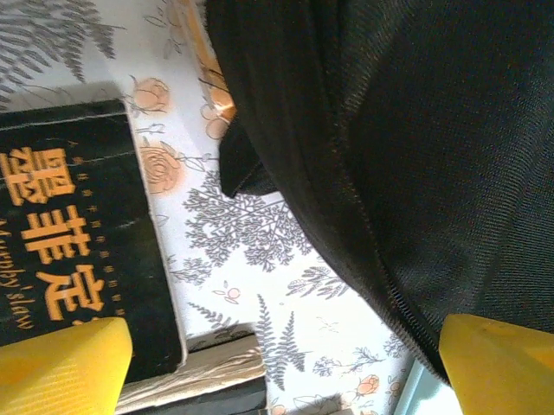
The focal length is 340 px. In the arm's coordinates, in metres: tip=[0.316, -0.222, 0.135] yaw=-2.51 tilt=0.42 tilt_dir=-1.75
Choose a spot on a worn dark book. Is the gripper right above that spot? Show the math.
Worn dark book: pixel (81, 259)
Where the gripper would land: (224, 234)
Error right in the picture ≈ -0.075 m
Error up in the picture ≈ -0.003 m
Picture right, in the arm's axes = (cos(yaw), sin(yaw)) = (cos(-2.51), sin(-2.51)) = (-0.807, -0.590)
Picture up, in the arm's axes = (-sin(yaw), cos(yaw)) = (0.590, -0.807)
Move = error right * picture right + error up * picture up = -0.075 * (-0.807, -0.590) + (-0.003) * (0.590, -0.807) = (0.059, 0.047) m
Target = tip + move = (0.316, -0.222) + (0.059, 0.047) = (0.375, -0.175) m
Length of the move = sqrt(0.059^2 + 0.047^2) = 0.075 m
Lined up (within 0.02 m)? 0.075 >= 0.02, so no
